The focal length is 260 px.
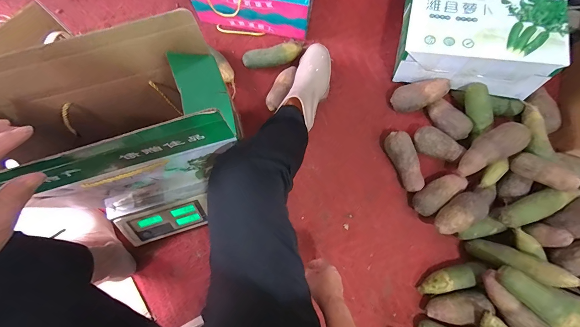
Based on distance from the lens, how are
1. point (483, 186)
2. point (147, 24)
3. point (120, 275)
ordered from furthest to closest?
point (483, 186)
point (120, 275)
point (147, 24)

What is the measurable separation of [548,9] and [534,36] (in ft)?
0.314

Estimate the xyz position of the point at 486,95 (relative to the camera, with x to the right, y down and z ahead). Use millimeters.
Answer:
(525, -182, 703)

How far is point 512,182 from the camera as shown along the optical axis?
26.70 inches

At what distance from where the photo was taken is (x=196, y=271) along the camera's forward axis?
69.7cm

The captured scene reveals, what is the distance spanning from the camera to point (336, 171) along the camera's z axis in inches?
29.45

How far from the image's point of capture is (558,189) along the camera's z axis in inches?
25.20

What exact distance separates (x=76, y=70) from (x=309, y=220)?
0.576 meters

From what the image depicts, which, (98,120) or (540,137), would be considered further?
(540,137)

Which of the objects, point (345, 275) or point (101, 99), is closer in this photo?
point (101, 99)

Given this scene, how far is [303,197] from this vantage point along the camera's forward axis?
73.4cm

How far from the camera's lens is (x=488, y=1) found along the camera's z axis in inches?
26.45

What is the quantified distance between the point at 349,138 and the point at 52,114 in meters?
0.647

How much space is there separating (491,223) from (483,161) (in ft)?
0.524

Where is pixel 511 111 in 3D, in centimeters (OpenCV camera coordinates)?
(62.8, -14.8, 74.7)

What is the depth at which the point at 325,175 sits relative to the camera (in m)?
0.746

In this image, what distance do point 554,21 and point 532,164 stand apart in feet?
1.132

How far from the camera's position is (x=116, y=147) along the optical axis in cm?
30.3

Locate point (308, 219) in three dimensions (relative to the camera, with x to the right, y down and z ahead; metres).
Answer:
(0.050, 0.153, 0.724)

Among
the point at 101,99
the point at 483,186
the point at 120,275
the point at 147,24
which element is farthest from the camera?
the point at 483,186

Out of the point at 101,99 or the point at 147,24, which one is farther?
the point at 101,99

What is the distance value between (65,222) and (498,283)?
1.079 metres

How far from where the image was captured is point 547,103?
708 mm
